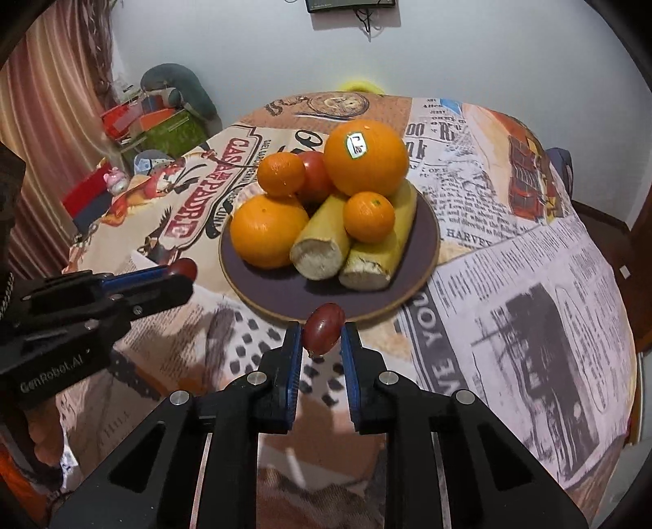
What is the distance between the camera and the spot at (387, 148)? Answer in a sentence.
The depth is 0.153 m.
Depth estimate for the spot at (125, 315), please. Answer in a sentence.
It's about 0.086 m away.
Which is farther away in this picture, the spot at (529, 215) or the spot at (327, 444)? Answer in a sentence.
The spot at (529, 215), it's more distant.
